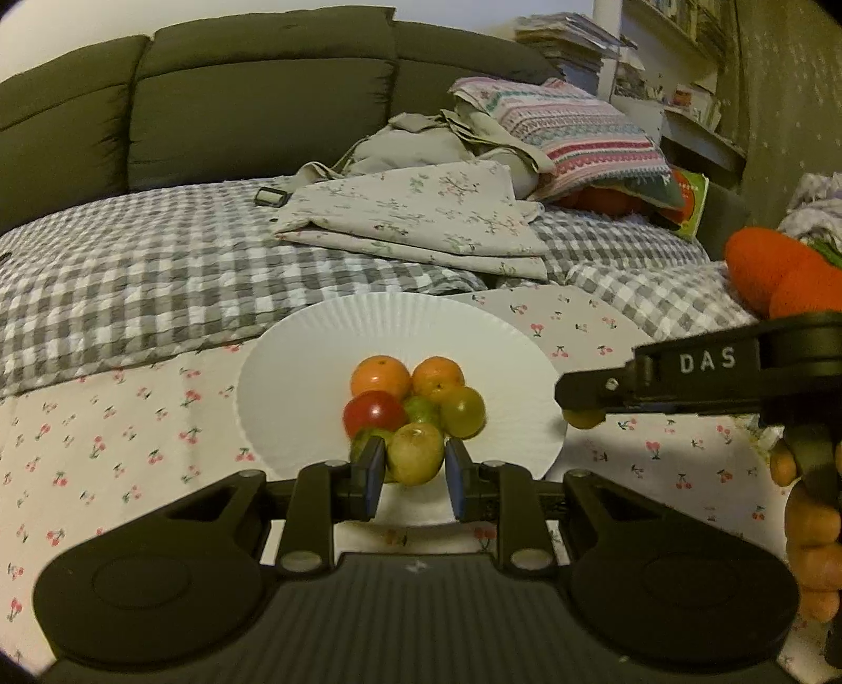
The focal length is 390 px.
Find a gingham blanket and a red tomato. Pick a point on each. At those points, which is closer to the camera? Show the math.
Gingham blanket: at (150, 276), depth ≈ 30.4 cm
Red tomato: at (369, 409), depth ≈ 22.3 cm
Comparison: 22.3 < 30.4
Closer: red tomato
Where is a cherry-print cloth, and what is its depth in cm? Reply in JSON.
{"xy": [100, 450], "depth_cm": 21.0}
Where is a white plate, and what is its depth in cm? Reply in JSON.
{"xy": [293, 393], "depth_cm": 25.4}
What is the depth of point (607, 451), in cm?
25.6
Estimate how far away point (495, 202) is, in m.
0.502
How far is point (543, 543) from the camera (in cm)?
6.5
